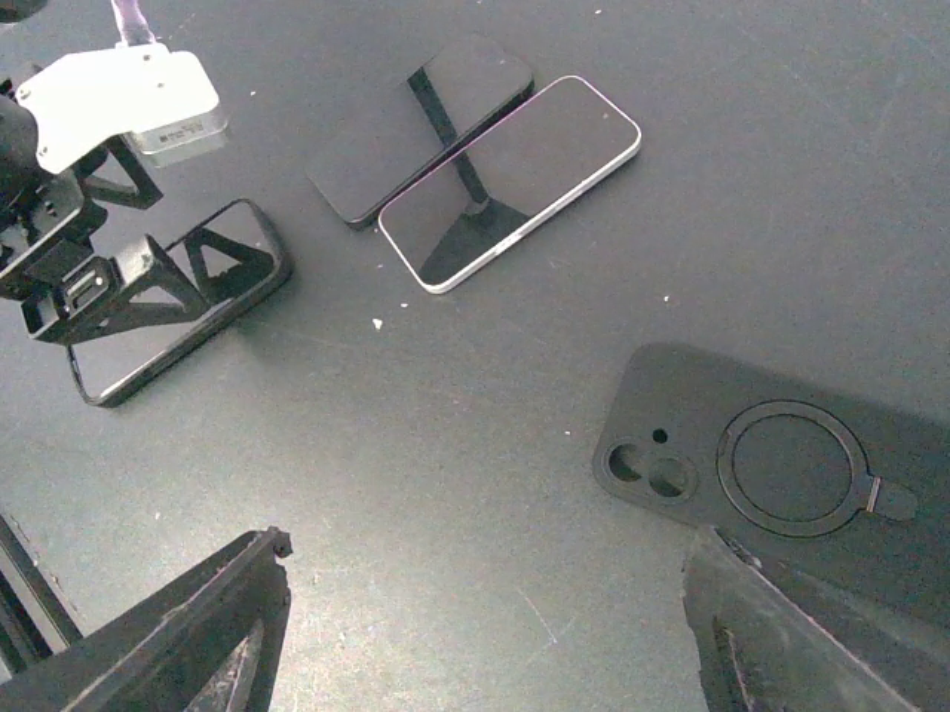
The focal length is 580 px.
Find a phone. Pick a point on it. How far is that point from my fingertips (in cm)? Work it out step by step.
Where the fingertips would meet: pixel (485, 560), depth ≈ 9.6 cm
Phone: pixel (472, 82), depth ≈ 36.1 cm
Forward = object depth - fingertip depth = 36.1 - 9.6 = 26.5 cm
Right of the fingertips ≈ 0.0 cm
Down from the fingertips ≈ -20.5 cm
Total distance = √(forward² + right² + down²) = √(26.5² + 0.0² + (-20.5)²) = 33.5 cm
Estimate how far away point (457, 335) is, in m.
0.310
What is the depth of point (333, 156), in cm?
37.3
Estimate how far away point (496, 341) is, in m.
0.303
